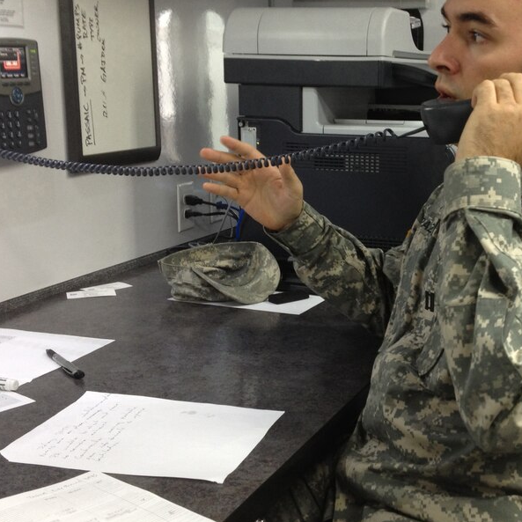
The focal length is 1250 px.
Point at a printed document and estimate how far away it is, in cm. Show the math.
Pixel: (145, 437)
Edge pixels: (2, 451), (264, 435)
Size in the image = √((264 − 2)² + (451 − 435)²) = 262 px
Actual size ≈ 27.7 cm
Distance from the camera = focal length × actual size / size in the image = 1250 × 27.7 / 262 = 132.2 cm
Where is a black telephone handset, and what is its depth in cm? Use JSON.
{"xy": [459, 110], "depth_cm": 141.4}
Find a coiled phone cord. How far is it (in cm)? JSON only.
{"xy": [185, 169], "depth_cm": 165.6}
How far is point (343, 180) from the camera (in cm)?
187.5
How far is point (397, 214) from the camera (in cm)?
185.7
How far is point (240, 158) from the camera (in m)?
1.635
